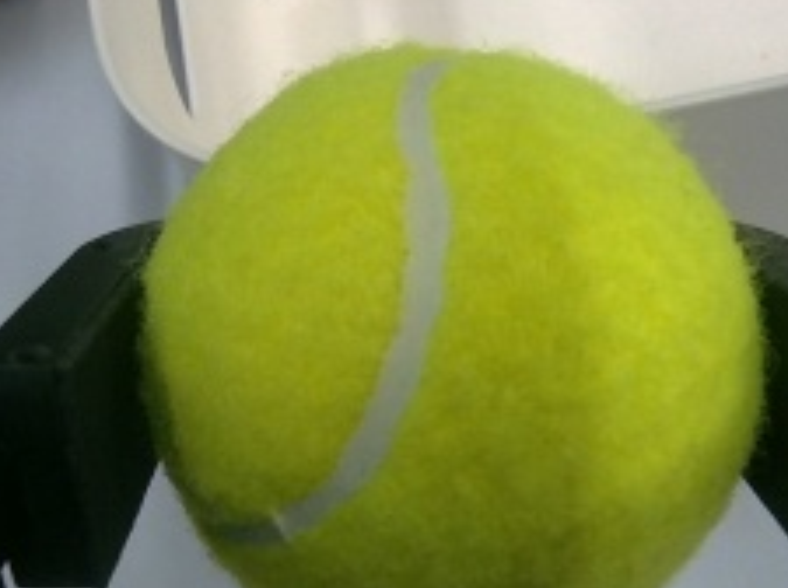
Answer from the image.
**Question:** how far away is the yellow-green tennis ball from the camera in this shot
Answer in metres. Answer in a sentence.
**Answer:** That's 0.067 meters.

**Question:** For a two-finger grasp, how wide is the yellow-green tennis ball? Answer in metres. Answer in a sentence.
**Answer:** It measures about 0.064 meters.

